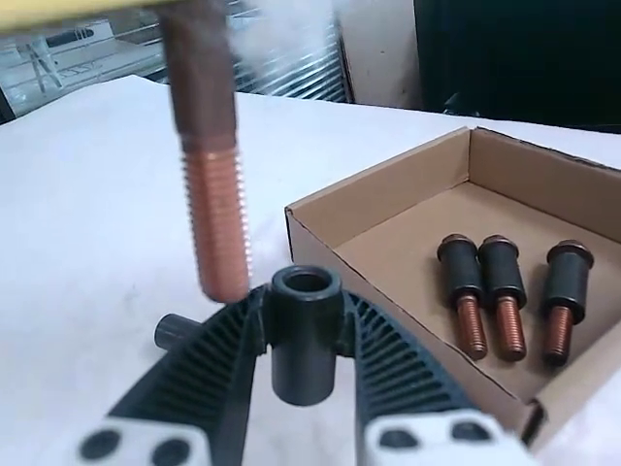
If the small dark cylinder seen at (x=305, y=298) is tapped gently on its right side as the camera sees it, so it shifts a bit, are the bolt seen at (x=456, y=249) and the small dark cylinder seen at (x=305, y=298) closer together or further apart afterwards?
further apart
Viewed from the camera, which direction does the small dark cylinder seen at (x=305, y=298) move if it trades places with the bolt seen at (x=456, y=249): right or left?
right
